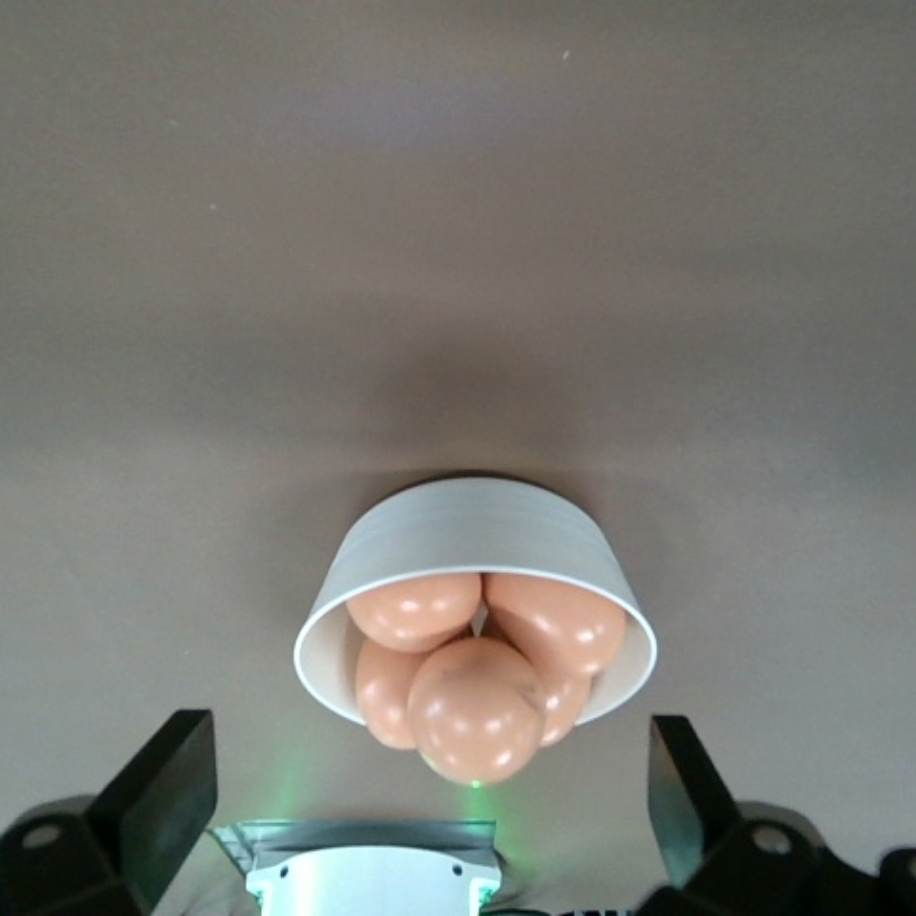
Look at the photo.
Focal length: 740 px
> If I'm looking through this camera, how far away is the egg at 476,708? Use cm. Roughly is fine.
21 cm
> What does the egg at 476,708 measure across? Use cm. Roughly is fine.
4 cm
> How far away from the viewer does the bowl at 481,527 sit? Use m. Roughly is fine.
0.21 m
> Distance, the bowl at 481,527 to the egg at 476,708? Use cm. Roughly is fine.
5 cm
